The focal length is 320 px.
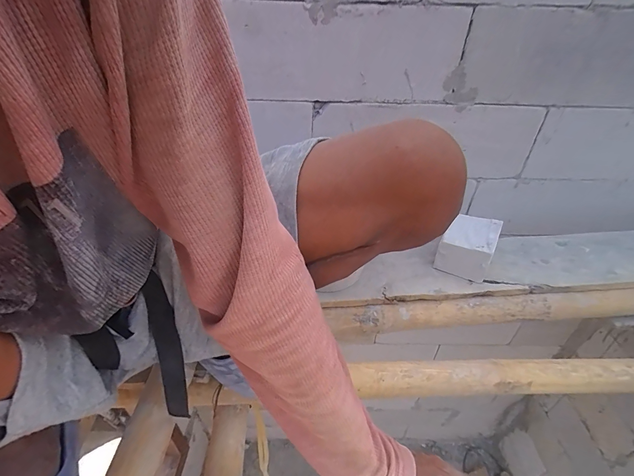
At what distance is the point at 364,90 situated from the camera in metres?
0.778

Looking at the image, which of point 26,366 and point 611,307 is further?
point 611,307

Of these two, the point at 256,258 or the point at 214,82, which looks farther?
the point at 256,258

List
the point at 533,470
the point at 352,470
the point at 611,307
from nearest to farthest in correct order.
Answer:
the point at 352,470, the point at 611,307, the point at 533,470

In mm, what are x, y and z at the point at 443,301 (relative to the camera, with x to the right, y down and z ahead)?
(253, 126, 636)

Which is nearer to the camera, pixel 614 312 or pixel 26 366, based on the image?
pixel 26 366

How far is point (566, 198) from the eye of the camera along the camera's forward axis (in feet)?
2.943

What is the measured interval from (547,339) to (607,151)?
0.847 metres

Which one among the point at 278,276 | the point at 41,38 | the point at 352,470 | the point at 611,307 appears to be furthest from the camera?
the point at 611,307

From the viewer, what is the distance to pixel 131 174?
18.5cm

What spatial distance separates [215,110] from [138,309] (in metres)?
0.215

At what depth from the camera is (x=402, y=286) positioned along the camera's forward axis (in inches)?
25.27

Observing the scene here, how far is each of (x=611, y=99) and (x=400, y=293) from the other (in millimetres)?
680

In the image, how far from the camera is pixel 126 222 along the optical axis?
233mm

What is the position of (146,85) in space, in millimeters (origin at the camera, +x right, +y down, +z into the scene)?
(-83, -74, 155)

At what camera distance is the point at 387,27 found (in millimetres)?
699

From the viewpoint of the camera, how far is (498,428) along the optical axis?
1711 millimetres

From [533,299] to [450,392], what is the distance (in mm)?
258

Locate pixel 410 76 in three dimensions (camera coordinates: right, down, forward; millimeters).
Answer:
(221, -383, 754)

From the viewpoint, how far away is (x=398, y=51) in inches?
28.65

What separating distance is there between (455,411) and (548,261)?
1281mm

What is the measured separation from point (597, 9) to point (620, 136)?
0.335m

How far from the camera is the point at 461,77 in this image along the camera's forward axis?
72.6cm
